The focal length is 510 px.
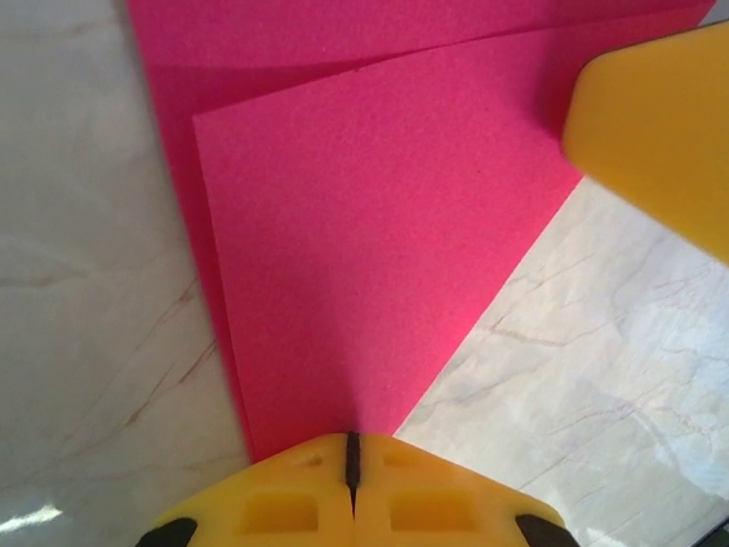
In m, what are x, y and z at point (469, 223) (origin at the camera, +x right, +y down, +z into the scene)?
(0.017, -0.008, 0.083)

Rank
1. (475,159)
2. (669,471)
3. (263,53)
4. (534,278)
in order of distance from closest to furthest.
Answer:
(263,53)
(475,159)
(534,278)
(669,471)

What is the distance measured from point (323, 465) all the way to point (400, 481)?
0.013 m

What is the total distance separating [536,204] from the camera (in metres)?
0.091

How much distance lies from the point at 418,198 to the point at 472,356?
0.043m

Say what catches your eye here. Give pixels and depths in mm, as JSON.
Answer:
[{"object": "pink paper", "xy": [369, 256], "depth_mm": 75}]

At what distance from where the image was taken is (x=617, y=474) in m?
0.190

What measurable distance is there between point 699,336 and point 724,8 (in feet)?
0.373

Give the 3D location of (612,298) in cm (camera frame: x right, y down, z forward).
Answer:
(6.2, 0.6, 12.8)

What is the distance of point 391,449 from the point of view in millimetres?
82

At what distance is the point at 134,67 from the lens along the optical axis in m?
0.050

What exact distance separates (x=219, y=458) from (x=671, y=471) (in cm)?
23.0

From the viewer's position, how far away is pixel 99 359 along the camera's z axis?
61mm

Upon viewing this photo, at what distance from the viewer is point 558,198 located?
3.68 inches

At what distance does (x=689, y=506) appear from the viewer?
0.930 ft

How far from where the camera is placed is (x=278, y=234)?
6.5 cm

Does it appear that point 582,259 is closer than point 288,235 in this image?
No

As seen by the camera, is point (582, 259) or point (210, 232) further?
point (582, 259)
